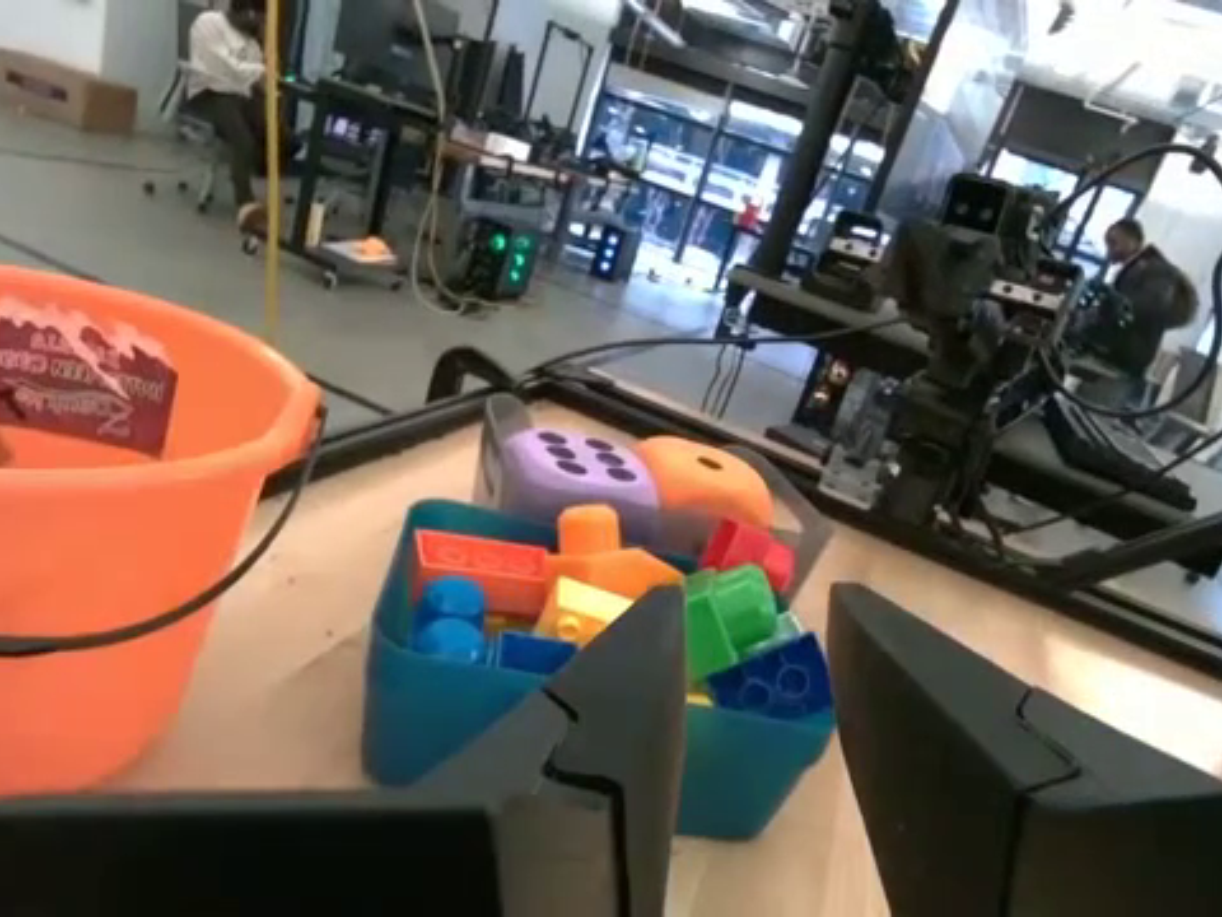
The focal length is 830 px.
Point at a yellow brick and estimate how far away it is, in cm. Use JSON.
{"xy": [584, 610], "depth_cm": 34.6}
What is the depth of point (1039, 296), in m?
0.55
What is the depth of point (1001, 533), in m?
0.82
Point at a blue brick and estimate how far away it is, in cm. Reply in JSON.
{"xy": [777, 686], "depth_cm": 33.3}
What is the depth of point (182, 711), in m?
0.31
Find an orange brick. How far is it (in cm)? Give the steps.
Pixel: (505, 564)
Edge pixels: (416, 564), (549, 586)
Size in the image = √((549 − 416)² + (586 − 564)²) = 135 px
Physical size ≈ 5.8 cm
Distance = focal length × physical size ÷ size in the image = 830 × 5.8 ÷ 135 = 35.7 cm
